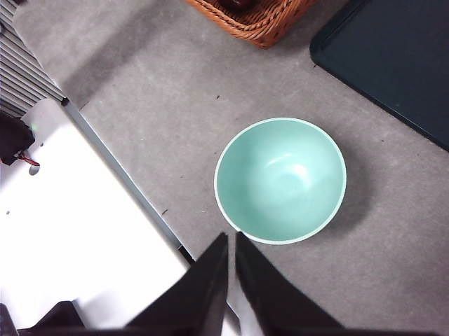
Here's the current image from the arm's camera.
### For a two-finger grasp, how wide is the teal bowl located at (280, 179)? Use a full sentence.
The teal bowl located at (280, 179) measures 11.8 cm across.

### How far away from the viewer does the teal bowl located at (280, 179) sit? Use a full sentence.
The teal bowl located at (280, 179) lies at roughly 33.8 cm from the camera.

